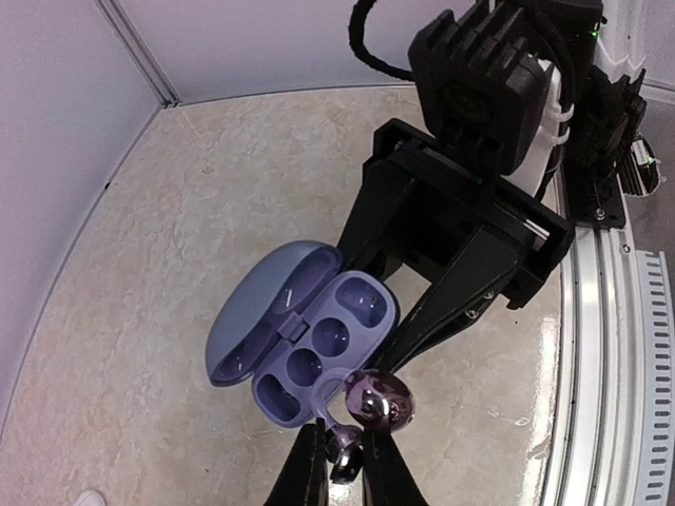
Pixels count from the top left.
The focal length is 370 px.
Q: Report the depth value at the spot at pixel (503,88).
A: approx. 7.5 centimetres
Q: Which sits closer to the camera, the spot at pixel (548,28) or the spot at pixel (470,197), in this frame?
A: the spot at pixel (548,28)
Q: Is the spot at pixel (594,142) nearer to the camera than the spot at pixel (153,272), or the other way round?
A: the spot at pixel (594,142)
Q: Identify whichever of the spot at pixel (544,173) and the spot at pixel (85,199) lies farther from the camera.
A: the spot at pixel (85,199)
